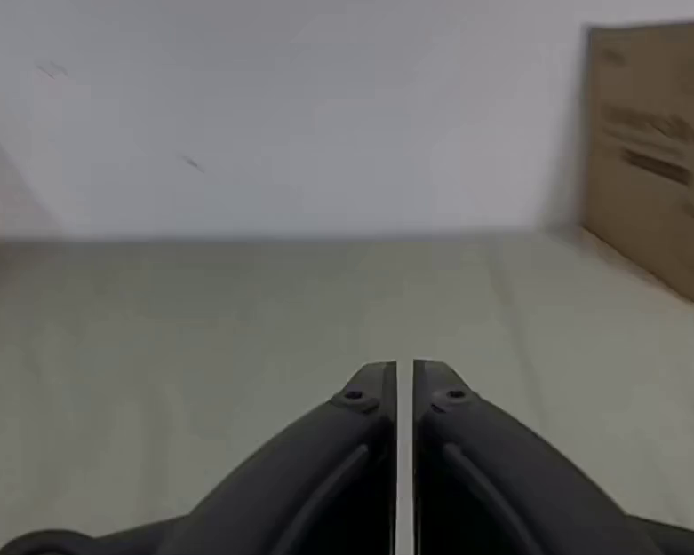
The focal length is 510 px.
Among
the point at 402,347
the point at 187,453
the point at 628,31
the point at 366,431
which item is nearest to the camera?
the point at 366,431

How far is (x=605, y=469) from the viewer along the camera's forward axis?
0.456 m

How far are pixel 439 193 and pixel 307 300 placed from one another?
18.02 inches

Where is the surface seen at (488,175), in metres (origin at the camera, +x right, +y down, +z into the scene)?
(0.332, -0.235, 1.137)

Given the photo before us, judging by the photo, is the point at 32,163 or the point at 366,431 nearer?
the point at 366,431

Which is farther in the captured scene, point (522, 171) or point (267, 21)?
point (522, 171)

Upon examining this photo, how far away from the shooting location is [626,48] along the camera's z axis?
2.860ft

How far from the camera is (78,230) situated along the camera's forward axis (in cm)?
111.6

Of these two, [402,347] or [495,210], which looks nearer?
[402,347]

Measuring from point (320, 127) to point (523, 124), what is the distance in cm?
47.8

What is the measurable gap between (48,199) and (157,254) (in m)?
0.324

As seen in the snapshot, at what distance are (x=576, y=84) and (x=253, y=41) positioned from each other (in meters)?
0.767

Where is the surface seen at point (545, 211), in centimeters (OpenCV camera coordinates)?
(49.0, -15.1, 118.3)

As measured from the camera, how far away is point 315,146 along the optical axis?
108.3 cm

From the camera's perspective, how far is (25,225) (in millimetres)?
1102

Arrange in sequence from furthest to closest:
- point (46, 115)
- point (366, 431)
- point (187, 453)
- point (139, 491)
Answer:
point (46, 115) → point (187, 453) → point (139, 491) → point (366, 431)

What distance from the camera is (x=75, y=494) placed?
1.463 ft

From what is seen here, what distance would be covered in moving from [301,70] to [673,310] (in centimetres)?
87.4

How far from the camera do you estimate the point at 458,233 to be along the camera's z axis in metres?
1.176

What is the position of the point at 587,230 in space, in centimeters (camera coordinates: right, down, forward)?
(59.1, -9.8, 115.2)

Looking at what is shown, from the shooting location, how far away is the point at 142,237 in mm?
1134

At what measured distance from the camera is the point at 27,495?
1.417 feet

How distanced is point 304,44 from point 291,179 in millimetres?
298
